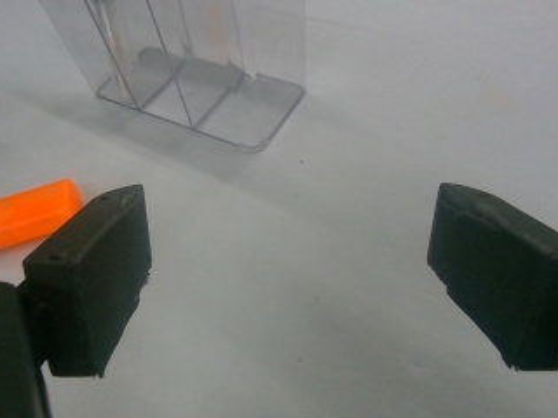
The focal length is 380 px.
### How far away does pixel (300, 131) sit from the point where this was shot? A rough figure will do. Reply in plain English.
Approximately 21 centimetres.

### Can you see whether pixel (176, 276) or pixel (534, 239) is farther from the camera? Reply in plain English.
It's pixel (176, 276).

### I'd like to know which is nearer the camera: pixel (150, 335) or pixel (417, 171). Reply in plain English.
Pixel (150, 335) is closer to the camera.

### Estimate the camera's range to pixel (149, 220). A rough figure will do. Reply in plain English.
Pixel (149, 220) sits about 18 centimetres away.

